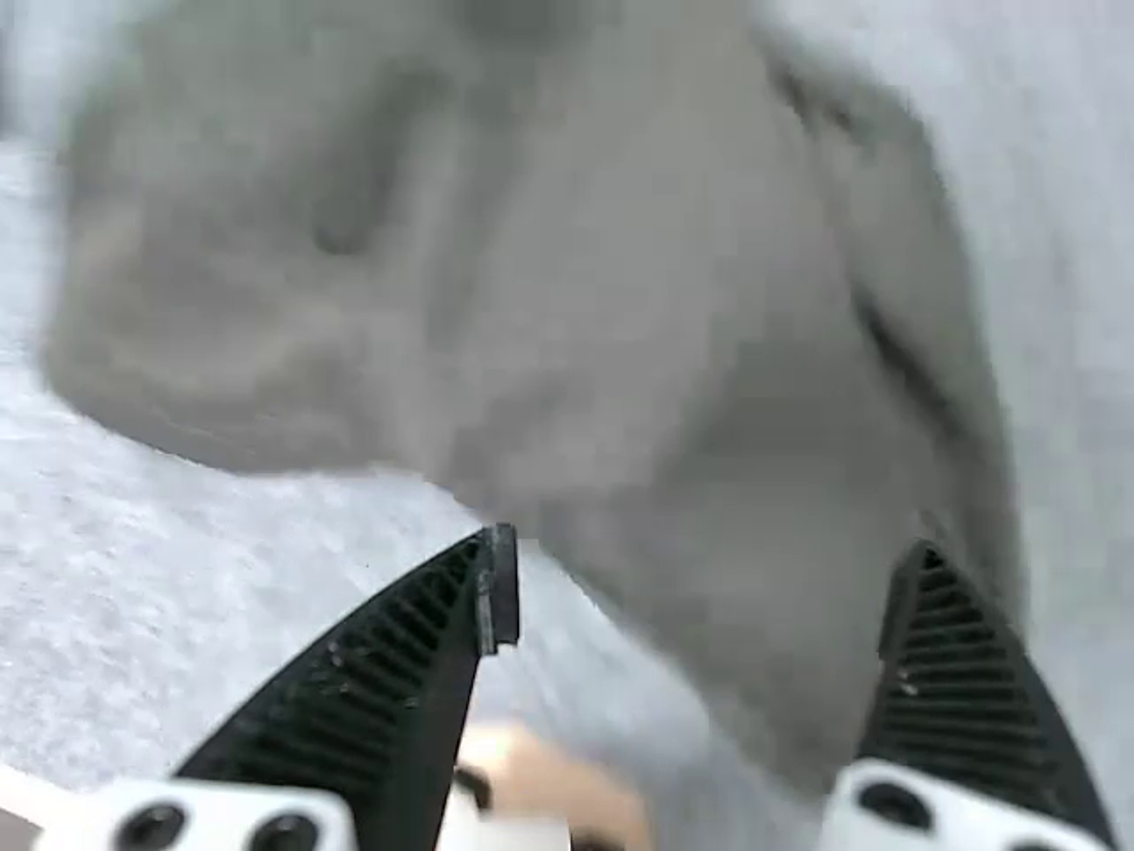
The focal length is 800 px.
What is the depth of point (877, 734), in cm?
8.4
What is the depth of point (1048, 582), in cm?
25.5
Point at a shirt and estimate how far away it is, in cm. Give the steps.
Pixel: (585, 321)
Endpoints: (121, 50), (1014, 526)
Size in pixels = sqrt((1014 - 121)^2 + (526 - 50)^2) = 1012 px
Actual size: about 29.7 cm
Depth = focal length * actual size / size in pixels = 800 * 29.7 / 1012 = 23.5 cm
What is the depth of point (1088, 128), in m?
0.231
